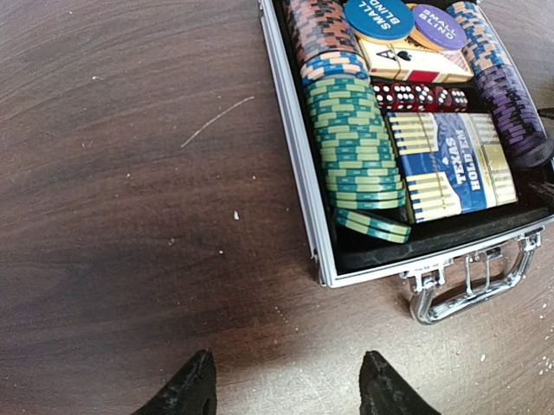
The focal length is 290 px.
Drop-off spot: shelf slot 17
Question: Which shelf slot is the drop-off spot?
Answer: The drop-off spot is shelf slot 17.

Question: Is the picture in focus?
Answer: Yes, mostly sharp

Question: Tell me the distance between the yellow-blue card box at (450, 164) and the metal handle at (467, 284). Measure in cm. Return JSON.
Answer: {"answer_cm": 7.7}

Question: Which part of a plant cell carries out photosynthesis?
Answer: The chloroplast

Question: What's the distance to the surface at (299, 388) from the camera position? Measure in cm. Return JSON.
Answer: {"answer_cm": 14.5}

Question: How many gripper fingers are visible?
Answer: Two

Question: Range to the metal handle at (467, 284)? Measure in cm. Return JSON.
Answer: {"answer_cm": 15.9}

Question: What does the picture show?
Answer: An open case of poker chips, dice and cards sits on a dark wooden surface, with two black gripper fingers at the bottom edge.

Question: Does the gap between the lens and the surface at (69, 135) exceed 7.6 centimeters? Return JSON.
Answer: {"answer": true}

